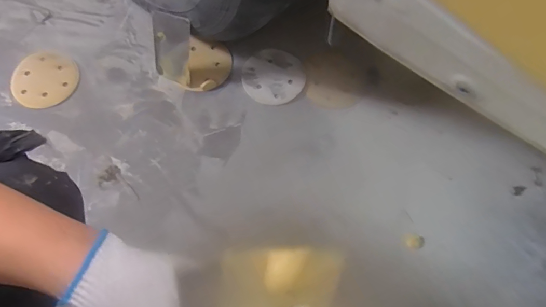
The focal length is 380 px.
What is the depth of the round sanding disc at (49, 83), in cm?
70.0
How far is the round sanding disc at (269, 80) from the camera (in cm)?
71.6
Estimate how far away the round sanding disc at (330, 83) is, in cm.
71.6
